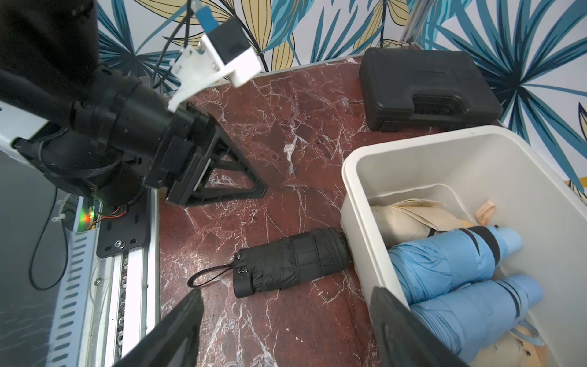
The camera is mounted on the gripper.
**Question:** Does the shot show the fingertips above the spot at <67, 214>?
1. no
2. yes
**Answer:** 1

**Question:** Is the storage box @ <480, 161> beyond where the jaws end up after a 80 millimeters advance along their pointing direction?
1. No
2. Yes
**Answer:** 2

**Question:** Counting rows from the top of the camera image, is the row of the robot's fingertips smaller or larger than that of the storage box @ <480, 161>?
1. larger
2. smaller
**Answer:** 1

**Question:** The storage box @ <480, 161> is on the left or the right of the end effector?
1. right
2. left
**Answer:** 1

